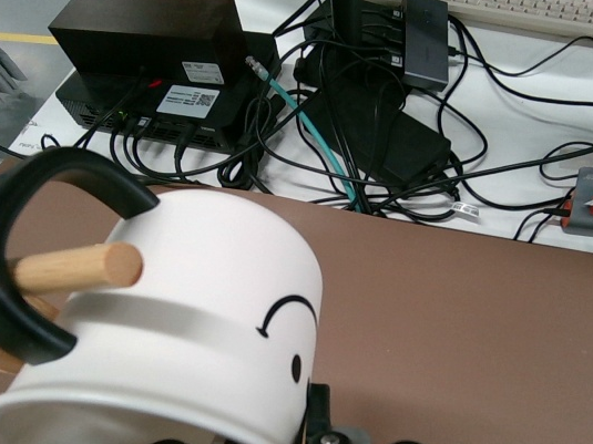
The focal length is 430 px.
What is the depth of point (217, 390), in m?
0.105
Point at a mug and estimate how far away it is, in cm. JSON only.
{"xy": [190, 324], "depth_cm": 11.2}
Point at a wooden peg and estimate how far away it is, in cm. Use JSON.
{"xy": [71, 268], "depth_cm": 9.2}
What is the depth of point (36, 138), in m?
0.616
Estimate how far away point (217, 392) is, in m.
0.104
